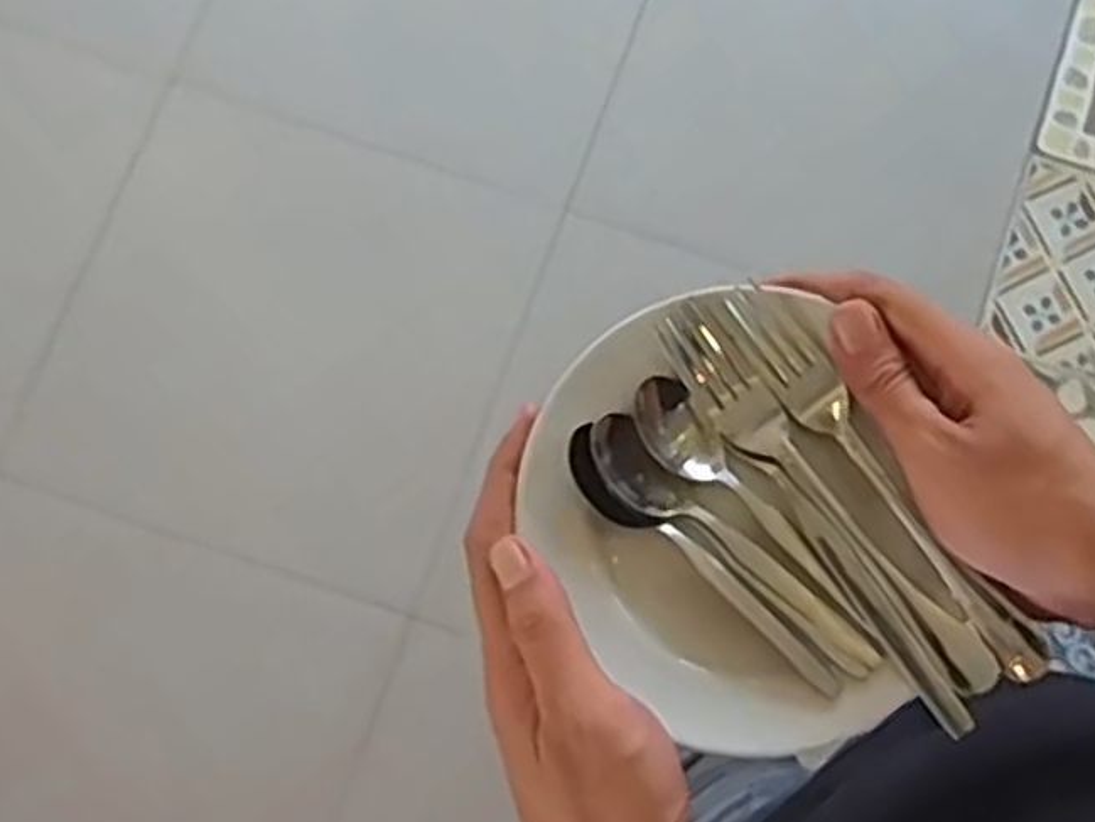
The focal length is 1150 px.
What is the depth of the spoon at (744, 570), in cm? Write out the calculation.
Edge pixels: (575, 431), (865, 677)
Actual span parallel to the image plane ≈ 13.8 cm
Span in the image = √((865 - 575)² + (677 - 431)²) = 380 px
Distance = focal length × actual span / span in the image = 1150 × 13.8 / 380 = 41.8 cm
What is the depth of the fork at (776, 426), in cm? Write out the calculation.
Edge pixels: (724, 294), (984, 691)
Actual span parallel to the image plane ≈ 17.7 cm
Span in the image = √((984 - 724)² + (691 - 294)²) = 475 px
Distance = focal length × actual span / span in the image = 1150 × 17.7 / 475 = 42.9 cm
